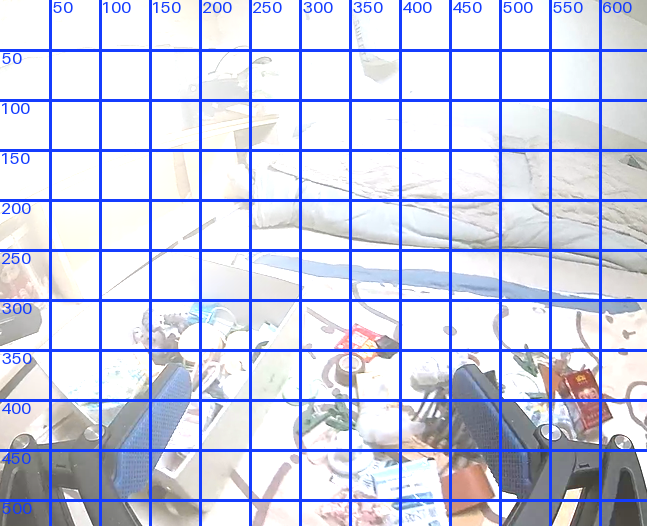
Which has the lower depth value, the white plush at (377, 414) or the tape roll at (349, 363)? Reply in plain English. Between the white plush at (377, 414) and the tape roll at (349, 363), the one closer to the camera is the white plush.
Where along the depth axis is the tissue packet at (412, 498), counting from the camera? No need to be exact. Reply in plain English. The z-distance from the camera to the tissue packet at (412, 498) is 220 mm.
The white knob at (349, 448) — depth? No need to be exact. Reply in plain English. The z-distance from the camera to the white knob at (349, 448) is 265 mm.
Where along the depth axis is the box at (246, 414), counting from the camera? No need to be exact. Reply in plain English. The camera is separated from the box at (246, 414) by 287 mm.
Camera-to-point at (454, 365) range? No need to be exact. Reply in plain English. From where the picture was taken, the point at (454, 365) is about 358 mm away.
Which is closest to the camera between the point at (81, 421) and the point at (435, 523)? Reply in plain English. Comparing the point at (81, 421) with the point at (435, 523), the nearer to the camera is the point at (435, 523).
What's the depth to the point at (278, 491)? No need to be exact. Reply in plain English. The point at (278, 491) is at a depth of 252 mm.
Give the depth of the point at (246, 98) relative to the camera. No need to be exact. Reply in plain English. From the lens, the point at (246, 98) is about 1008 mm away.
